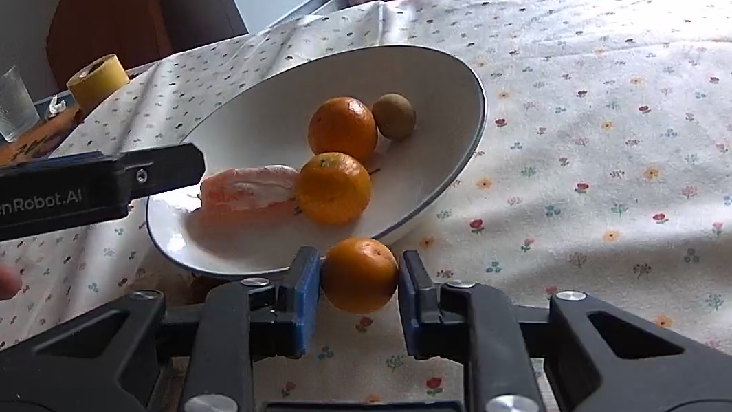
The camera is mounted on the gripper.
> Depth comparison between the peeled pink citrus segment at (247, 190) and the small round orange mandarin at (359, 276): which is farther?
The peeled pink citrus segment
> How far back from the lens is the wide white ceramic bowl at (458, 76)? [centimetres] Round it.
30 cm
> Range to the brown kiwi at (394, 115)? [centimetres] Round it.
30 cm
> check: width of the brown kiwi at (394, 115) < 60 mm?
Yes
